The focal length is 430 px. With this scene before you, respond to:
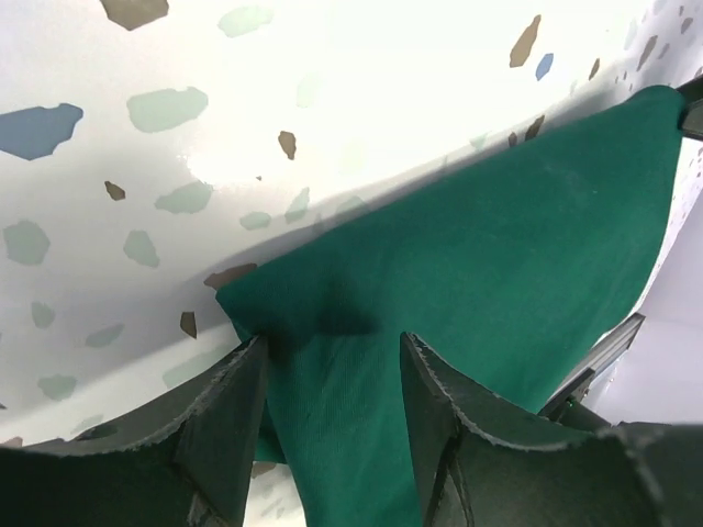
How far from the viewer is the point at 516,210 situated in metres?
0.196

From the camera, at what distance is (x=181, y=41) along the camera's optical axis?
10.8 centimetres

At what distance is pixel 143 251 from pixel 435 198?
0.117 meters

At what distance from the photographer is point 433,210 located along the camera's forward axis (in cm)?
18.1

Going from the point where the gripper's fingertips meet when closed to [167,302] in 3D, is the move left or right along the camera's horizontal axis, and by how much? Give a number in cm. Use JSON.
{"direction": "left", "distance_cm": 5.4}

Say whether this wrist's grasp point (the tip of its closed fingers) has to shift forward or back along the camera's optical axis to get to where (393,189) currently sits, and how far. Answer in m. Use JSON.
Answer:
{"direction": "forward", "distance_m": 0.037}

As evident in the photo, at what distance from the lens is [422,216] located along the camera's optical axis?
0.178 metres

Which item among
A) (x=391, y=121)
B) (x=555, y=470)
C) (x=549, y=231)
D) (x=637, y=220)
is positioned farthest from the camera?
(x=637, y=220)

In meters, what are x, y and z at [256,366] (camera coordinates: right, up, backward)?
(-0.029, -0.028, -0.122)

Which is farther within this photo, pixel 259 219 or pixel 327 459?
pixel 327 459

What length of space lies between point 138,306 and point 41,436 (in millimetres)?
49

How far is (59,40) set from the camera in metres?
0.093

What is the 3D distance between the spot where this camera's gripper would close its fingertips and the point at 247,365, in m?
0.040

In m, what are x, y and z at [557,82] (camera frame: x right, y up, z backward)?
(0.110, 0.102, -0.234)

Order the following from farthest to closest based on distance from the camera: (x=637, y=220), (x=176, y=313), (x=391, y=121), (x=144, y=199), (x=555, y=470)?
(x=637, y=220) → (x=391, y=121) → (x=176, y=313) → (x=144, y=199) → (x=555, y=470)

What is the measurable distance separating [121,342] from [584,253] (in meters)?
0.214

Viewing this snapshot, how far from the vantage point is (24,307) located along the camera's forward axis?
0.365 ft

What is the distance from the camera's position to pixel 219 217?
0.449 ft

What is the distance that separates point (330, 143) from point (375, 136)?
22 mm

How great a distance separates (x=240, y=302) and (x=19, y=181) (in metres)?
0.070

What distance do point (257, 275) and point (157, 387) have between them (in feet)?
0.175

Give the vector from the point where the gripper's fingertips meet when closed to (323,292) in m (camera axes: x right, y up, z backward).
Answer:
(-0.005, 0.015, -0.008)

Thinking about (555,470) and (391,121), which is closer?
(555,470)

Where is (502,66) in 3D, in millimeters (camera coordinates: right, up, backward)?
(66, 93, -196)

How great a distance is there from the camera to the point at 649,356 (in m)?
0.769

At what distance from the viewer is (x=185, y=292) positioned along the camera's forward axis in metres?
0.141

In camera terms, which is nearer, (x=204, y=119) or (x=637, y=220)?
(x=204, y=119)
